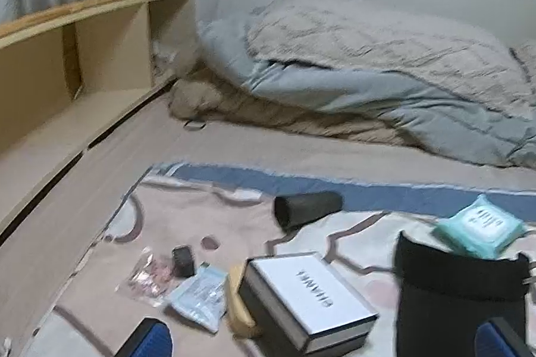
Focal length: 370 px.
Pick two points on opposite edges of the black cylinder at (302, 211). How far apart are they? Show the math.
Physical span ≈ 10.4 cm
Opposite edges: (274, 215), (343, 207)
Span in pixels = √((343 − 274)² + (215 − 207)²) = 69 px
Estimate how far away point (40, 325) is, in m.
0.294
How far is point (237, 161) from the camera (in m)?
0.656
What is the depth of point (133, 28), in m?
0.763
